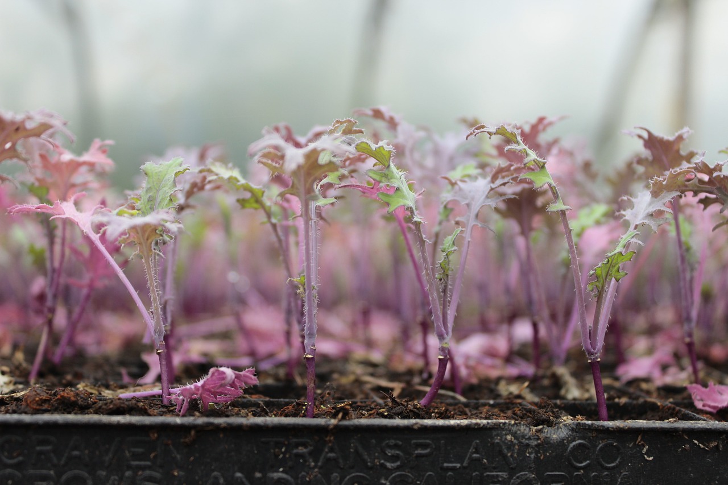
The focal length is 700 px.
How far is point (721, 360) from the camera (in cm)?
24.8
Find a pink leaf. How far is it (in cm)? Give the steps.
Location: (214, 388)
Edge pixels: (173, 401), (255, 374)
Size in the image = sqrt((255 - 173)^2 + (401 - 374)^2) = 86 px
True size: about 1.8 cm
Depth = focal length * true size / size in the image = 700 * 1.8 / 86 = 14.7 cm
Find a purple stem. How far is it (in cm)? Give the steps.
Location: (685, 292)
Edge pixels: (675, 197), (695, 382)
Size in the image = sqrt((695 - 675)^2 + (382 - 197)^2) = 186 px
True size: about 4.9 cm
Depth = focal length * true size / size in the image = 700 * 4.9 / 186 = 18.4 cm
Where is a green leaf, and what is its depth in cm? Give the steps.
Location: (390, 178)
Edge pixels: (367, 141), (416, 220)
Size in the image = sqrt((416 - 367)^2 + (220 - 141)^2) = 93 px
True size: about 2.0 cm
Depth = focal length * true size / size in the image = 700 * 2.0 / 93 = 15.1 cm
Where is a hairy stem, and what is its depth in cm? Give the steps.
Location: (309, 295)
Edge pixels: (309, 202), (309, 415)
Size in the image = 415 - 202 = 213 px
True size: about 4.7 cm
Depth = focal length * true size / size in the image = 700 * 4.7 / 213 = 15.4 cm
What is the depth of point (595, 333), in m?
0.159
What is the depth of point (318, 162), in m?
0.142
